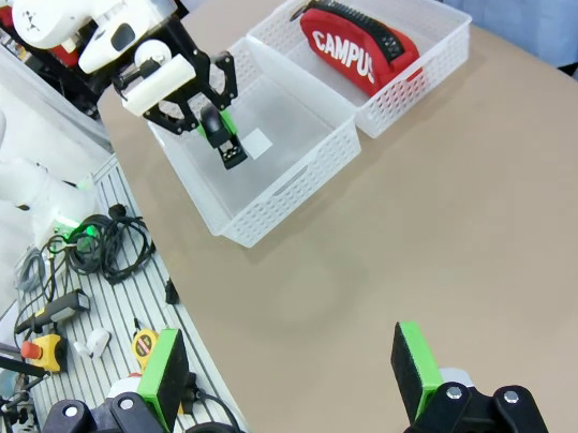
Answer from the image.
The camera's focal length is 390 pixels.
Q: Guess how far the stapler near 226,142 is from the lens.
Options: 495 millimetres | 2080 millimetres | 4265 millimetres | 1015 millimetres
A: 495 millimetres
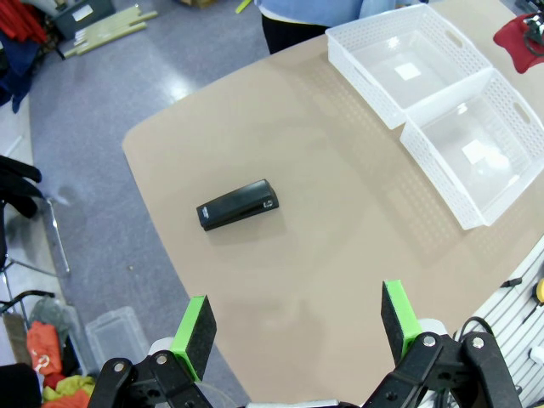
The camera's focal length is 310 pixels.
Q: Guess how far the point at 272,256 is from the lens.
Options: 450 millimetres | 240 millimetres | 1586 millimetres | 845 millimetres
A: 450 millimetres
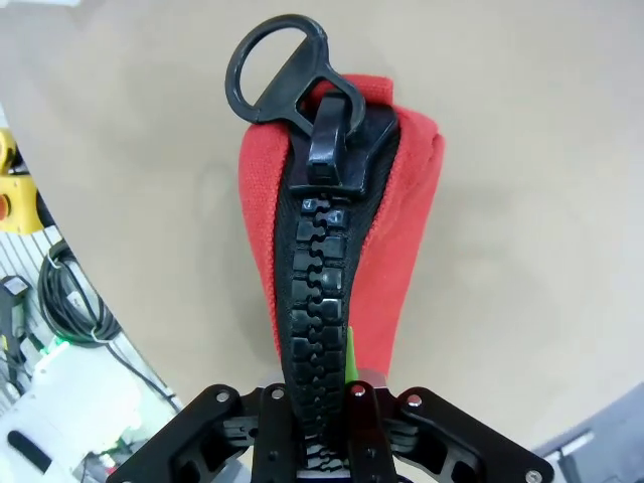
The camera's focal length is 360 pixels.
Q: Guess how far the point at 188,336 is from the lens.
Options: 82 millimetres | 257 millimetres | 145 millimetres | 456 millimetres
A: 257 millimetres
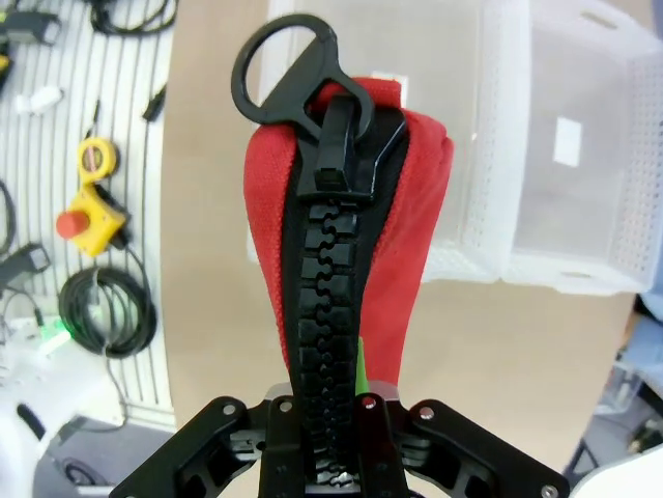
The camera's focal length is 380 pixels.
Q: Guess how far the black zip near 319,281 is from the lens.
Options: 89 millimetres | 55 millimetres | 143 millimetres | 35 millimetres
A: 89 millimetres
